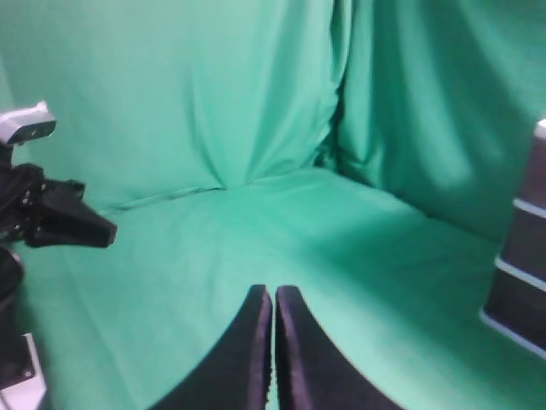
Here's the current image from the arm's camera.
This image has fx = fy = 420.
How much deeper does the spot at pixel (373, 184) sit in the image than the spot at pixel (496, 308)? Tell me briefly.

Looks like 45.6 cm.

